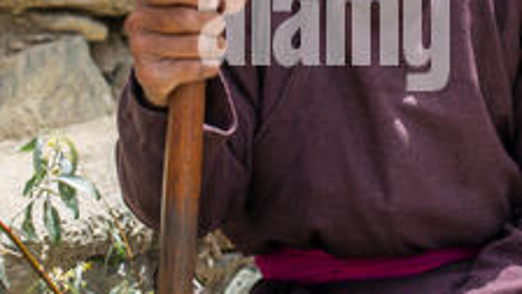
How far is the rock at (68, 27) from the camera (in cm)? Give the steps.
Edge pixels: (29, 13), (109, 34)
Actual size ≈ 23.1 cm
Apparent size = √((109 − 29)² + (34 − 13)²) = 83 px
Focal length ≈ 960 px
Distance from the camera = focal length × actual size / apparent size = 960 × 23.1 / 83 = 267.2 cm
